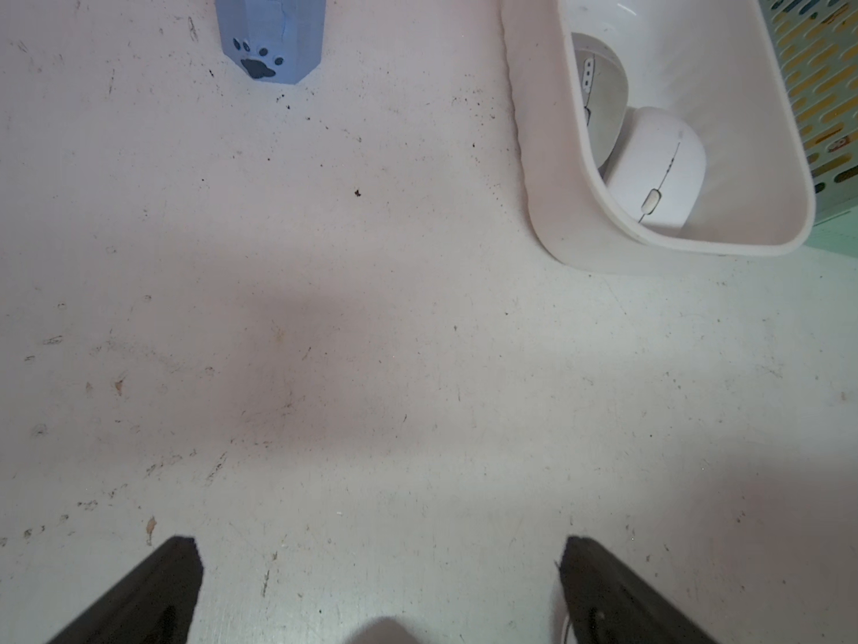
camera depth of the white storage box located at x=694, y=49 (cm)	29
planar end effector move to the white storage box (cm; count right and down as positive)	(24, -14)
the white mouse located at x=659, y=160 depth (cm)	25
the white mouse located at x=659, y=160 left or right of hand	right
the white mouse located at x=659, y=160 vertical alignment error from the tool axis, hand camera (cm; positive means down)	-7
